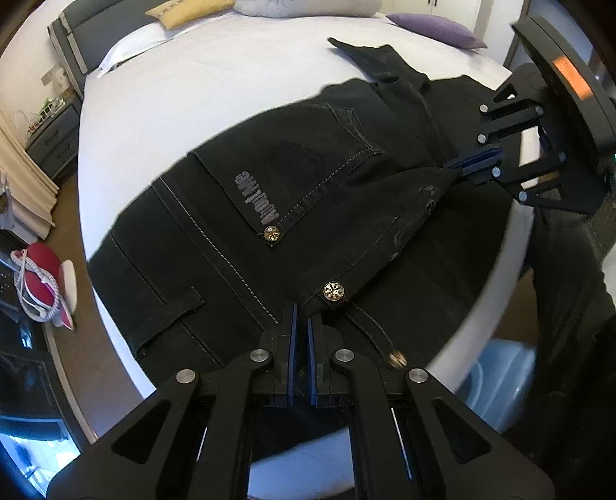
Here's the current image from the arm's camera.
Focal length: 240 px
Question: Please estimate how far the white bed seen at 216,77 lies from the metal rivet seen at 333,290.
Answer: 17.2 inches

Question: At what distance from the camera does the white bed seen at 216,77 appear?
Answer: 13.3 inches

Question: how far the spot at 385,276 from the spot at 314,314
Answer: 2.0 inches

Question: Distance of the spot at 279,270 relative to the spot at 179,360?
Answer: 2.8 inches

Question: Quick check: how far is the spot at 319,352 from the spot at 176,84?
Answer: 20.7 inches

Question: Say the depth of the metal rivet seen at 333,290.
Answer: 4.5 inches

